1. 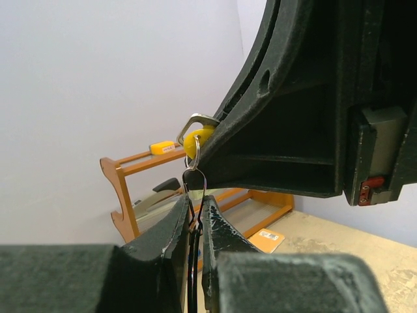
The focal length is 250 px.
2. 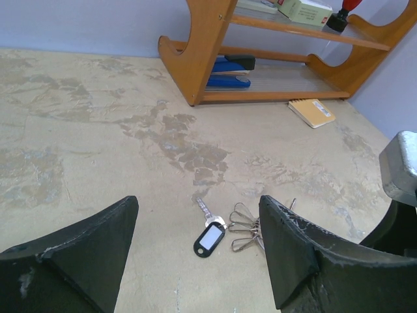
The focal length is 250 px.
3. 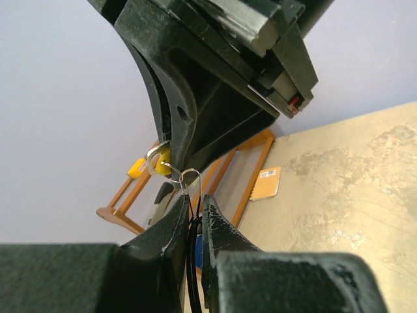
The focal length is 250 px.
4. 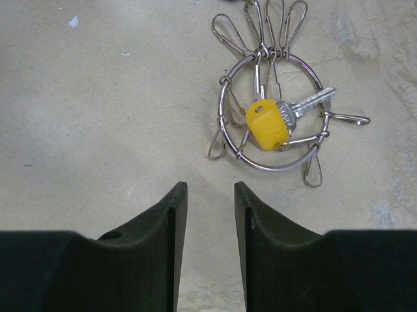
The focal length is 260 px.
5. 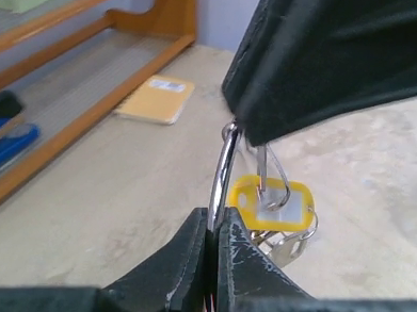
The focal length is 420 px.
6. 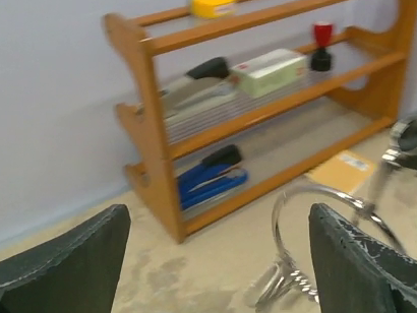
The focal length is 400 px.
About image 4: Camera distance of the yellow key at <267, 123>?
171 millimeters

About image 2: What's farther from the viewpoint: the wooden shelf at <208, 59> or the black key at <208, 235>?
the wooden shelf

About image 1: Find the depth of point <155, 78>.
684 millimeters

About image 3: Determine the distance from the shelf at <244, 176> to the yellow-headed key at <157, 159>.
697 millimeters

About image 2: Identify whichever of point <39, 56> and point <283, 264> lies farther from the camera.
point <39, 56>

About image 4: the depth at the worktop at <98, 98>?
176 millimeters

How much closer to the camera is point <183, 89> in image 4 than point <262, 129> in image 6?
614 millimeters

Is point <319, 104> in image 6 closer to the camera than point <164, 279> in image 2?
nope

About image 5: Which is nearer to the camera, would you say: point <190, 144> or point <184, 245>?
point <184, 245>

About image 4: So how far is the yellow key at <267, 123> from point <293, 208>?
79 millimeters

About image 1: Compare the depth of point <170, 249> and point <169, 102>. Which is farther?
point <169, 102>

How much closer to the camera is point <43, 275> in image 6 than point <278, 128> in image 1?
23 millimeters

